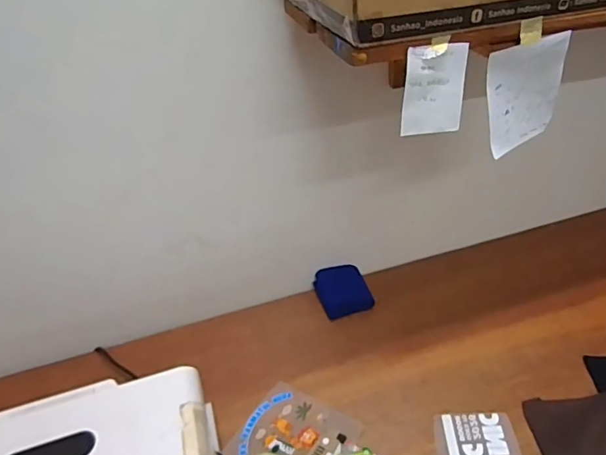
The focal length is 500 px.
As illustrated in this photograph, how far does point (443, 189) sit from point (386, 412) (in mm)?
536

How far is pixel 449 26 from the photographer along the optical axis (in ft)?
1.745

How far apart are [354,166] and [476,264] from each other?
1.334 feet

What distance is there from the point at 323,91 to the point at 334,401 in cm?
58.9

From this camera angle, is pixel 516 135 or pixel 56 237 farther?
pixel 56 237

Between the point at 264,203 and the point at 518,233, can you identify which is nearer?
the point at 264,203

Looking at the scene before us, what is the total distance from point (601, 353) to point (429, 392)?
360 mm

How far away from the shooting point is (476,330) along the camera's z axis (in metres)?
1.037

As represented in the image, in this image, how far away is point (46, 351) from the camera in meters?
1.073

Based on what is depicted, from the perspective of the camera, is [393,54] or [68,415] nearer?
[393,54]

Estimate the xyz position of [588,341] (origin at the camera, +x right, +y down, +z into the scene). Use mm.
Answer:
(584, 231, 982)

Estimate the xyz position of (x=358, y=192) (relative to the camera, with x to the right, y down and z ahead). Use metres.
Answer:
(0.129, -0.080, 1.108)

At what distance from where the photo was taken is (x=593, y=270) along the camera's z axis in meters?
1.152

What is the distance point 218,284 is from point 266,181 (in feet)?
0.826

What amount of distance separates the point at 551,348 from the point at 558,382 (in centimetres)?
8.4

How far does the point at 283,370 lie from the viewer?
100.6cm

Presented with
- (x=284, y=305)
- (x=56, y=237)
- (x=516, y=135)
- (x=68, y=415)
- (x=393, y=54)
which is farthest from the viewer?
(x=284, y=305)

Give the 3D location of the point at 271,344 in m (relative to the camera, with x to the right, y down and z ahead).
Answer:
(-0.062, 0.240, 1.058)

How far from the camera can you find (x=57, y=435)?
742mm

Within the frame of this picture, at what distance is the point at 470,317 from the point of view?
3.498 feet

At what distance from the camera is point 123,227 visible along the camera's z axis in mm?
947

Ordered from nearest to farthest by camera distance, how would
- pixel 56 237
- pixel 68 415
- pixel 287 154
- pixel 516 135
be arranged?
pixel 516 135 < pixel 68 415 < pixel 56 237 < pixel 287 154

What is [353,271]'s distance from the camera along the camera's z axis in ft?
3.830
